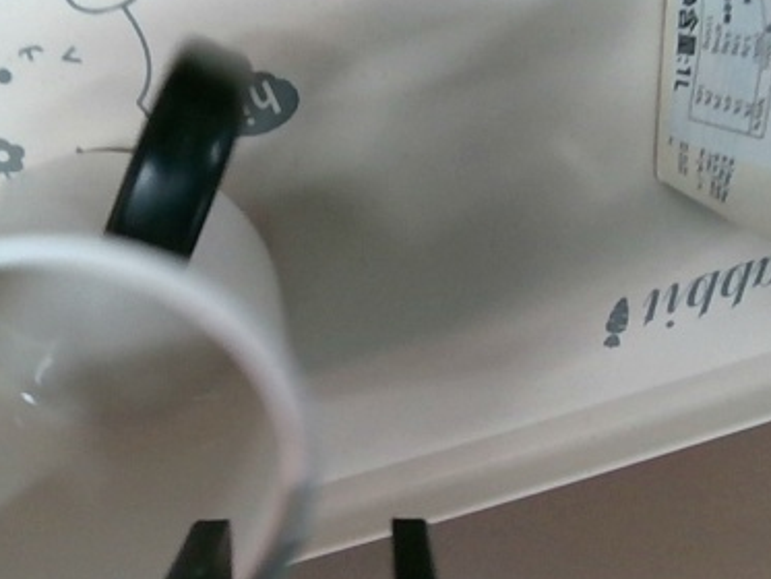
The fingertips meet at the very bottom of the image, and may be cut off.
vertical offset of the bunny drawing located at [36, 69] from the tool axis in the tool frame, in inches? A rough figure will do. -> up 4 inches
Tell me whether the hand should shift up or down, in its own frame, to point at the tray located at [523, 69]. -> up
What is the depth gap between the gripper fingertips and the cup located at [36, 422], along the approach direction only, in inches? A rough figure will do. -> roughly 2 inches
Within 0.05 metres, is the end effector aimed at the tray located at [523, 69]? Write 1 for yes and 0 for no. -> 0
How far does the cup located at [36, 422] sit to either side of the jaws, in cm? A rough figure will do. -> left 8 centimetres
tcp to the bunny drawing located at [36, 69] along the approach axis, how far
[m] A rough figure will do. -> roughly 0.04 metres
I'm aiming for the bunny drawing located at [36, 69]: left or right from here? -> left
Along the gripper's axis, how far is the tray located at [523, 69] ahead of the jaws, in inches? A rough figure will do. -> roughly 2 inches
